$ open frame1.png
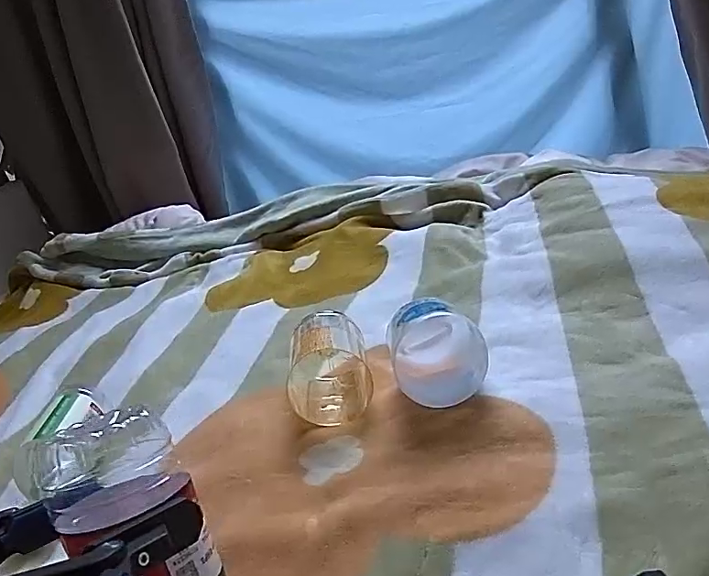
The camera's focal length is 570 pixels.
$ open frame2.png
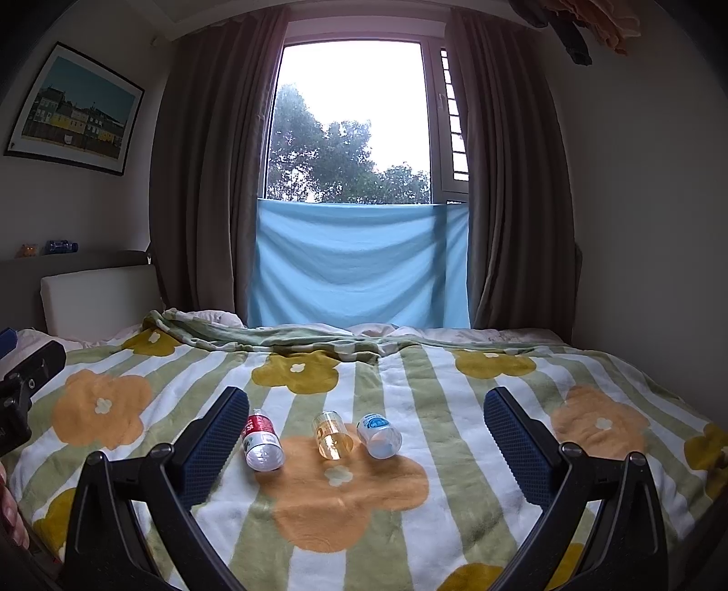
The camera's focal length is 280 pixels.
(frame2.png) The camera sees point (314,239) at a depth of 130cm.
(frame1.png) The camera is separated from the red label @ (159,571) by 17cm.
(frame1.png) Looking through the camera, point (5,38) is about 113cm away.
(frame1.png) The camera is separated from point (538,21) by 108cm.
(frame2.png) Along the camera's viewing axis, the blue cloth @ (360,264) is 132cm out.
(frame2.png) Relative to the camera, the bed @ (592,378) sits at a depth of 54cm.
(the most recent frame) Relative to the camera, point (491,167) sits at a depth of 106cm.
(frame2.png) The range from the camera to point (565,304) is 112cm.
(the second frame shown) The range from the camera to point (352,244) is 131cm.
